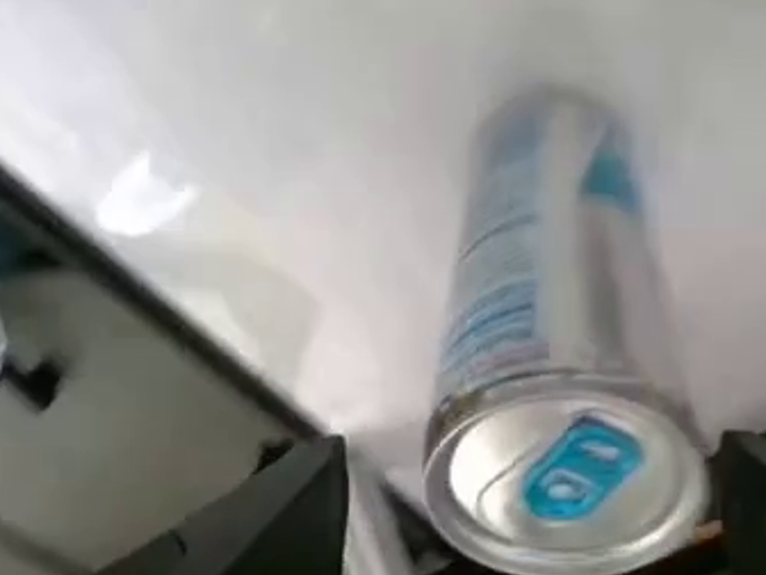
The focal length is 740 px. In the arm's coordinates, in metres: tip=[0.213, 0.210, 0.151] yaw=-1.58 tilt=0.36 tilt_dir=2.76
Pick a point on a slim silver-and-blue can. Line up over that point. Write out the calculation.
Slim silver-and-blue can: at (543, 327)
Going straight down, the gripper lands at: (557, 330)
Error right in the picture ≈ -0.002 m
Error up in the picture ≈ -0.002 m
Picture right, in the arm's axes = (cos(yaw), sin(yaw)) = (cos(-1.58), sin(-1.58)) = (-0.009, -1.000)
Picture up, in the arm's axes = (-sin(yaw), cos(yaw)) = (1.000, -0.009)
Move = error right × picture right + error up × picture up = -0.002 × (-0.009, -1.000) + (-0.002) × (1.000, -0.009) = (-0.002, 0.002) m
Goal = tip + move = (0.213, 0.210) + (-0.002, 0.002) = (0.211, 0.212) m
Distance to move = √((-0.002)² + 0.002²) = 0.003 m
Lined up to begin with (within 0.02 m)? 0.003 < 0.02, so yes
